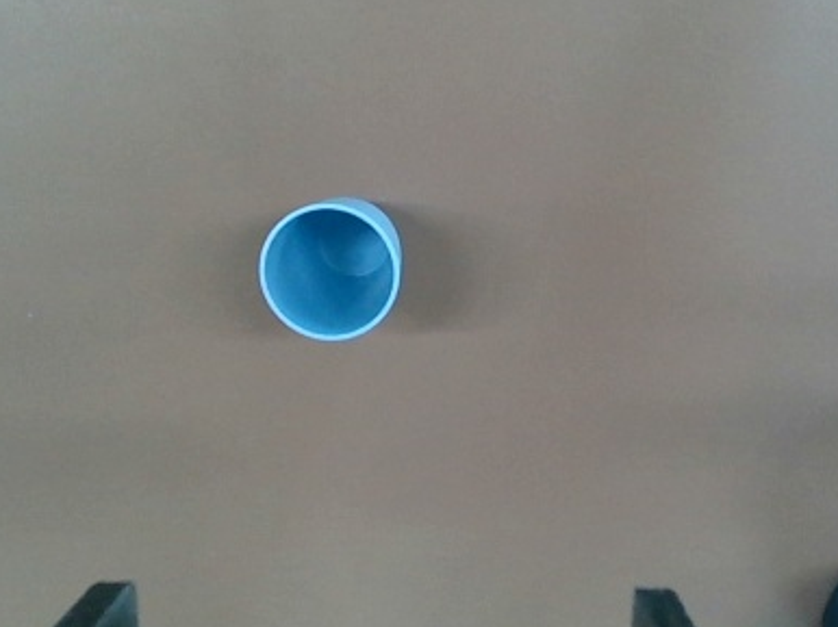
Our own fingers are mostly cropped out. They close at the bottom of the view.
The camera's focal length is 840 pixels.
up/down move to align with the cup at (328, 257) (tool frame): Up 0.043 metres
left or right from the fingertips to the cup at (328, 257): Left
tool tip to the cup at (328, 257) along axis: 0.421 metres
